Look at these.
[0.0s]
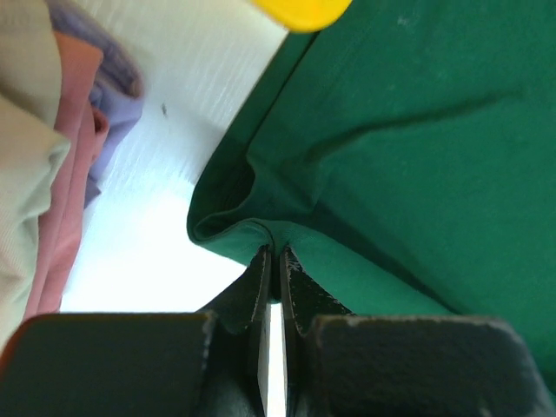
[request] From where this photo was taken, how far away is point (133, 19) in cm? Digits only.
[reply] 16.2
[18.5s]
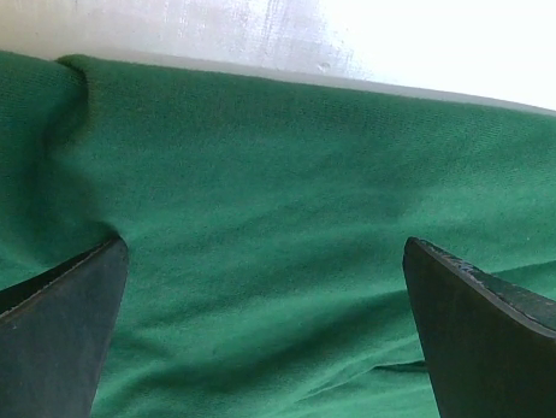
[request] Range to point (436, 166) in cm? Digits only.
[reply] 14.9
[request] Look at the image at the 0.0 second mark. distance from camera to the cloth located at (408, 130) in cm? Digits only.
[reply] 21.9
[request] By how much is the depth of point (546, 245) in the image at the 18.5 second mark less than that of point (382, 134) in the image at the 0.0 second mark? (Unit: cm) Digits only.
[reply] 2.8
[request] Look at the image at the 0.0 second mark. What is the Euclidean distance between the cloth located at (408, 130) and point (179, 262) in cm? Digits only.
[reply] 17.5
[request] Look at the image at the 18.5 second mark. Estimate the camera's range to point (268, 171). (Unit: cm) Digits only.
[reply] 13.7
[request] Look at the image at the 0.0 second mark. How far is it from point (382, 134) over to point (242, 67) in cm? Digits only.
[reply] 9.7
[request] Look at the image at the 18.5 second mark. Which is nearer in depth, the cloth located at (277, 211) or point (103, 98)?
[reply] point (103, 98)
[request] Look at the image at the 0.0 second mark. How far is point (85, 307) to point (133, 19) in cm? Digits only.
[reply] 18.2
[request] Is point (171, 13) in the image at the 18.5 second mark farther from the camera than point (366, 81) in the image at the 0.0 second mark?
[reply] No.
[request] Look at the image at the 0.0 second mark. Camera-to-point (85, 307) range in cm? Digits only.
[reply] 23.1
